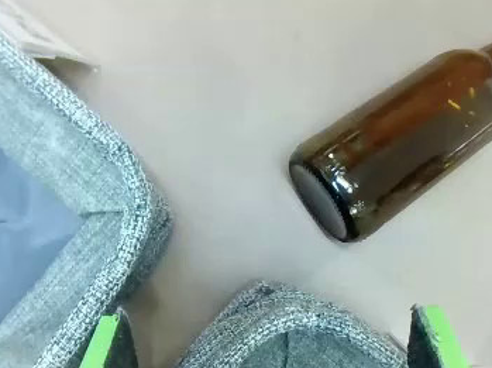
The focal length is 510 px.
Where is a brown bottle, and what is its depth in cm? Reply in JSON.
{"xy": [365, 167], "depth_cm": 22.6}
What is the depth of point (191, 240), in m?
0.259
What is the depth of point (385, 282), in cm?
27.0
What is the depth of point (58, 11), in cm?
26.6
